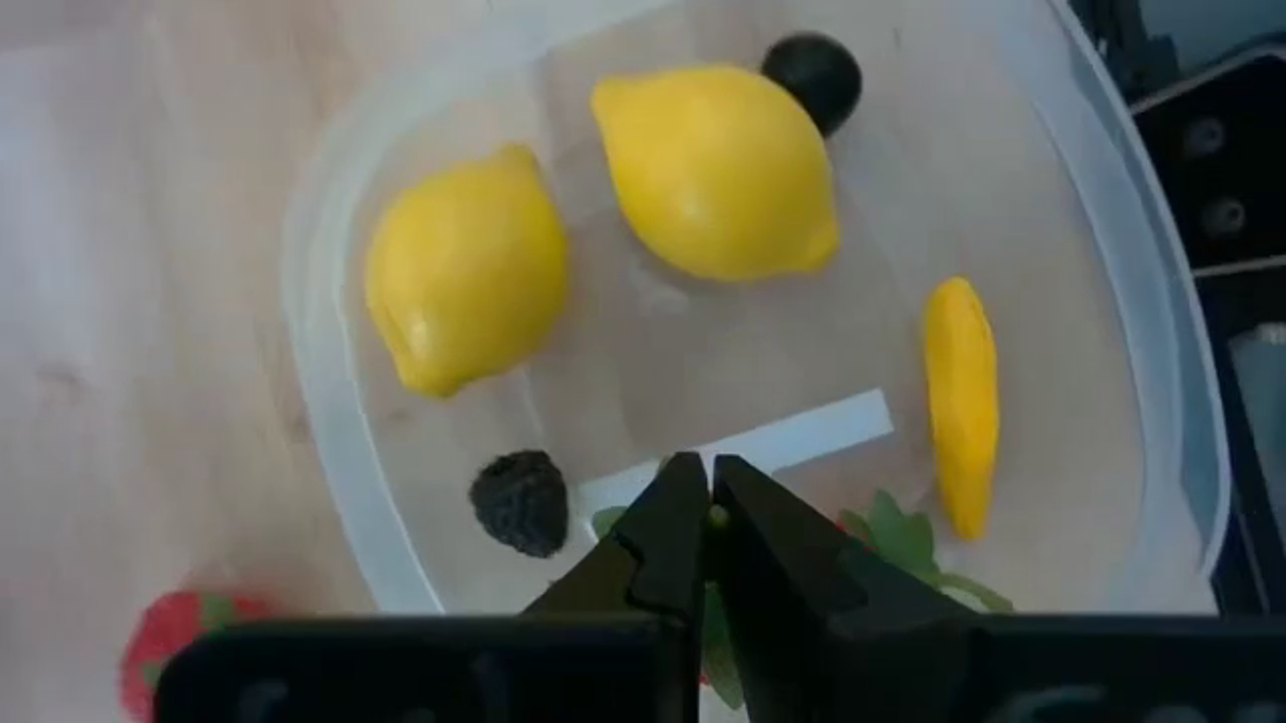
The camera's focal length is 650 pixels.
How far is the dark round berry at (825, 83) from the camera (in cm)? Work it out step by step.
Real size ~ 2.3 cm
Edge pixels: (782, 38), (853, 111)
Size in pixels = sqrt((853 - 782)**2 + (111 - 38)**2) = 102 px
Depth = focal length * real size / size in pixels = 650 * 2.3 / 102 = 14.7 cm
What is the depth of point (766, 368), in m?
0.18
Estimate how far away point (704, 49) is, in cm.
18.0
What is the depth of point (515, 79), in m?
0.18
